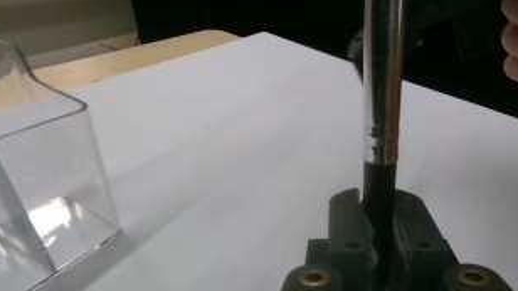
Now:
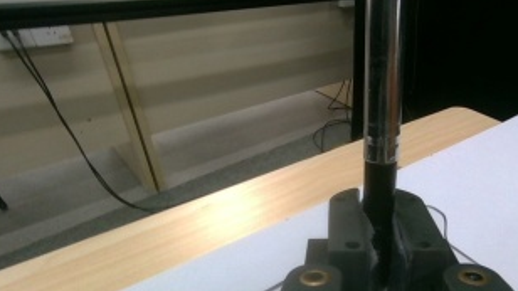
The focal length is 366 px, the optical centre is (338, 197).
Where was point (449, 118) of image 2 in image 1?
[198, 38]
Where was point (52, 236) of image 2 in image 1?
out of view
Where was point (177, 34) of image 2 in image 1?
out of view
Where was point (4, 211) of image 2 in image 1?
out of view
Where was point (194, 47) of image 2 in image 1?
out of view
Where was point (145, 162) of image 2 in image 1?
out of view
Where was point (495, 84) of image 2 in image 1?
[283, 26]
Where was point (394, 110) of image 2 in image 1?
on the gripper
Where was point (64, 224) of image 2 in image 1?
out of view
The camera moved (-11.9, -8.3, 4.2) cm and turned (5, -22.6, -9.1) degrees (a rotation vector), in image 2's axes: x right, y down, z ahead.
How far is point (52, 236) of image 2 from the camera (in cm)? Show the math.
Match in image 1: out of view, so can't triangulate
Depth by eye ≈ 124.0 cm
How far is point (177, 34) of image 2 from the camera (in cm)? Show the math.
Match in image 1: out of view, so can't triangulate
Depth by eye ≈ 119.7 cm
